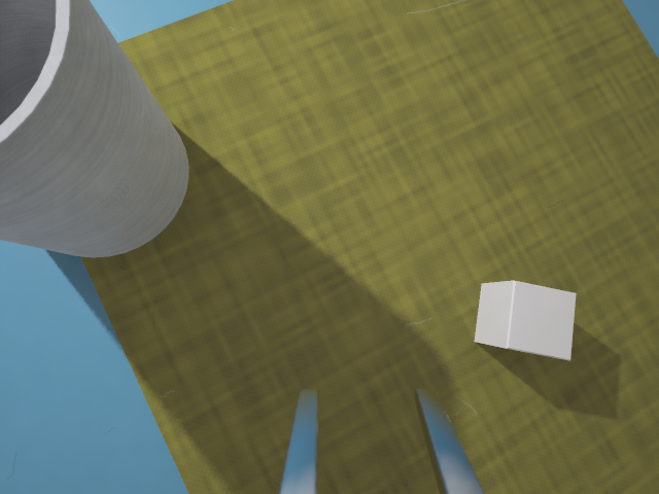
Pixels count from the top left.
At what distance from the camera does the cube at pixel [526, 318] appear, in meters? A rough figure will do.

0.17 m

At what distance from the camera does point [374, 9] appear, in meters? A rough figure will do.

0.22 m

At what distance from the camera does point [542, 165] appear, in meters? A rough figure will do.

0.22 m

